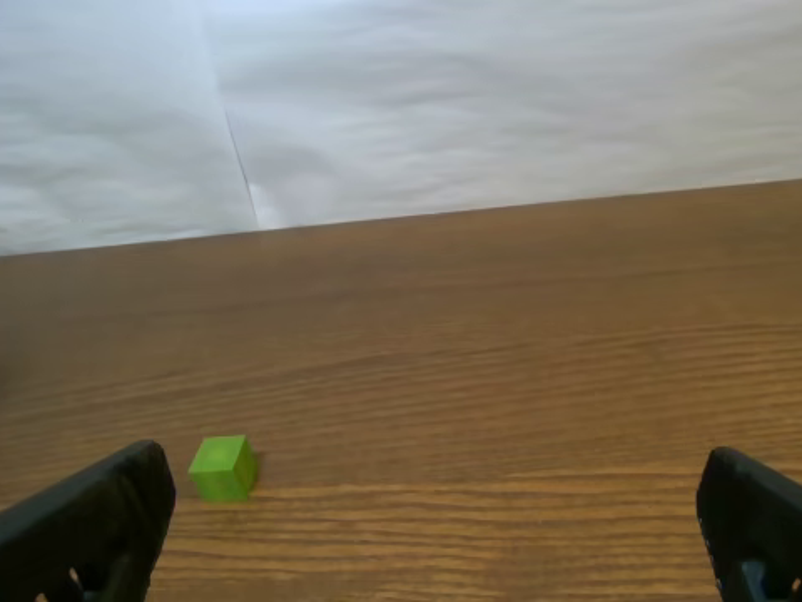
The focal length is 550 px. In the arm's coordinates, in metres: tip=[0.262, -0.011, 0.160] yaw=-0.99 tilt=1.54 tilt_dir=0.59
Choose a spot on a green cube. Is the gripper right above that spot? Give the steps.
Green cube: at (224, 462)
Where the gripper would land: below the image
Error right in the image ≈ -0.142 m
Error up in the image ≈ 0.155 m
Image right, in the arm's axes = (cos(yaw), sin(yaw)) = (cos(-0.99), sin(-0.99)) = (0.549, -0.836)
Image up, in the arm's axes = (-sin(yaw), cos(yaw)) = (0.836, 0.549)
Move = error right * image right + error up * image up = -0.142 * (0.549, -0.836) + 0.155 * (0.836, 0.549) = (0.052, 0.204) m
New position = tip + move = (0.262, -0.011) + (0.052, 0.204) = (0.314, 0.193) m
Distance to move = sqrt(0.052^2 + 0.204^2) = 0.211 m
Lined up (within 0.02 m)? 0.211 >= 0.02, so no
